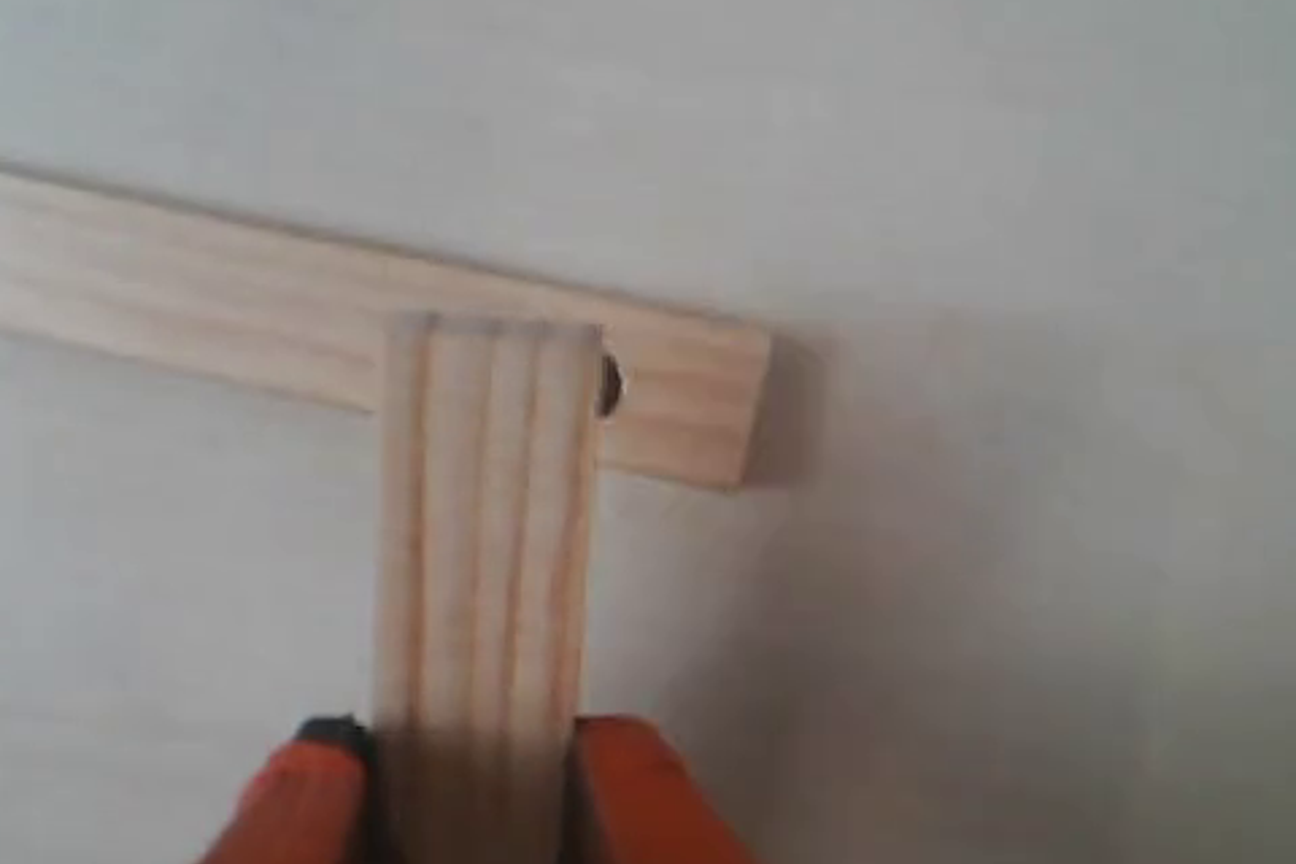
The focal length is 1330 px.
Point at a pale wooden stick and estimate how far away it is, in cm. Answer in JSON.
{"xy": [490, 403], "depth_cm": 10.1}
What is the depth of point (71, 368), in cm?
15.2
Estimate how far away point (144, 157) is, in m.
0.149
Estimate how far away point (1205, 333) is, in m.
0.139
